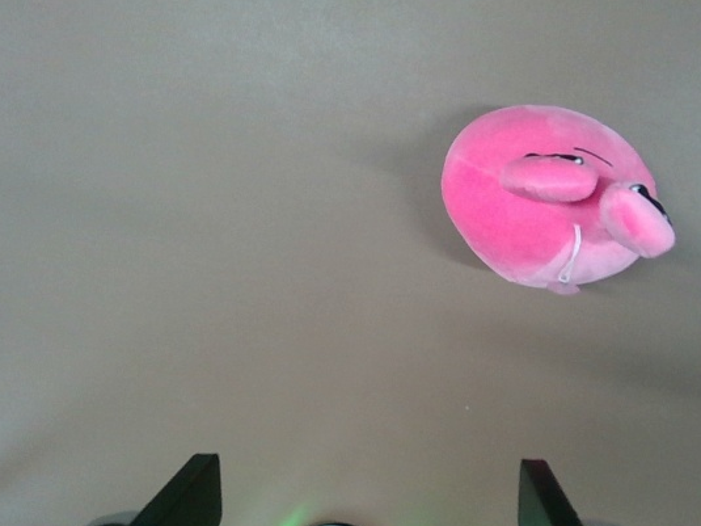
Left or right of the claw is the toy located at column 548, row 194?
Right, as far as I can tell.
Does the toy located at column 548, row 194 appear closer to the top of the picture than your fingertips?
Yes.
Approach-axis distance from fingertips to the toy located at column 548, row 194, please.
That'd be 6.9in.
